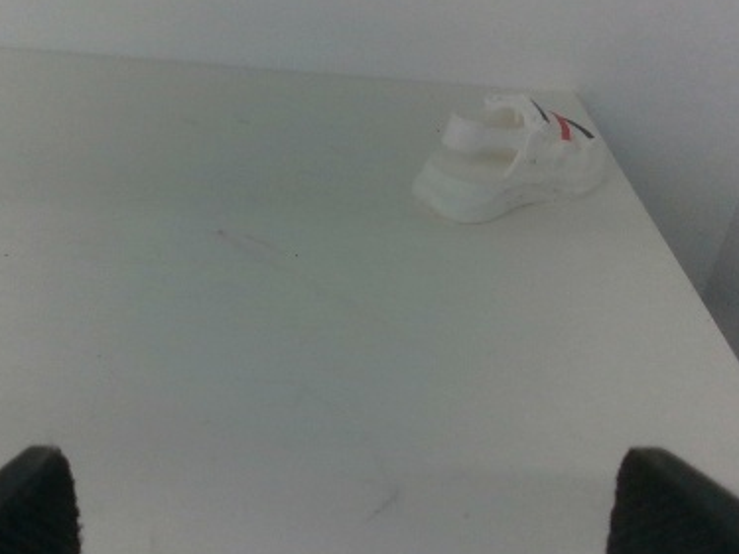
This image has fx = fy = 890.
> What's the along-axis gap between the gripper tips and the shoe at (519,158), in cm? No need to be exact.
36
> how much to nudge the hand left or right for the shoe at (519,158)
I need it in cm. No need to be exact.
11 right
